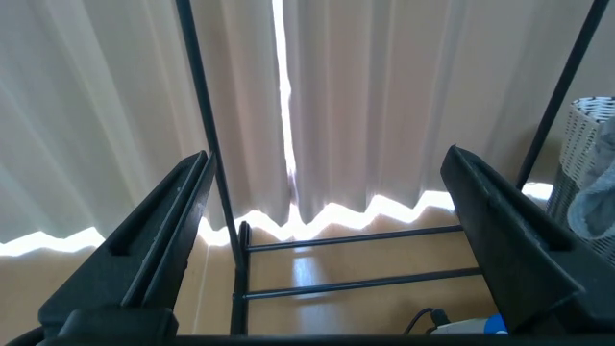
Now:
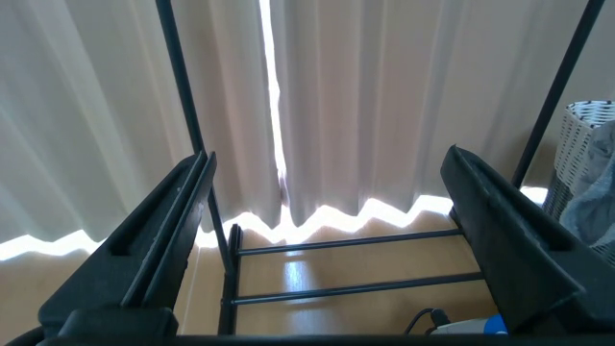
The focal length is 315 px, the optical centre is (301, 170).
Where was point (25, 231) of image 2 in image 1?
[37, 227]
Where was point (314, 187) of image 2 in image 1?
[323, 185]
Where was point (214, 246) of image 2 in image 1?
[225, 243]
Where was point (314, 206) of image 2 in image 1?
[322, 203]
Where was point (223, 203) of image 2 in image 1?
[234, 201]
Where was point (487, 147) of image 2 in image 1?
[492, 144]
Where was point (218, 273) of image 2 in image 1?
[229, 269]
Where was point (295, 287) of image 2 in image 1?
[304, 282]
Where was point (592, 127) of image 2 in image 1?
[598, 122]
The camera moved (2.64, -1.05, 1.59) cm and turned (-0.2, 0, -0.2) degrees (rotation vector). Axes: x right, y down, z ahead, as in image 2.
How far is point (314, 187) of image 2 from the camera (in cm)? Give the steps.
In image 1: (323, 185)
Lens distortion: small
Corrected for the turn = (323, 185) rotated by (0.2, 0, 0.2) degrees = (323, 184)
Parallax in x = 323 - 314 = 9 px, too small to triangulate
Estimated depth ≈ 98.6 cm
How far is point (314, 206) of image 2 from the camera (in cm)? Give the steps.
In image 1: (322, 203)
Lens distortion: small
Corrected for the turn = (322, 203) rotated by (0.2, 0, 0.2) degrees = (322, 202)
Parallax in x = 322 - 314 = 8 px, too small to triangulate
Estimated depth ≈ 103.2 cm
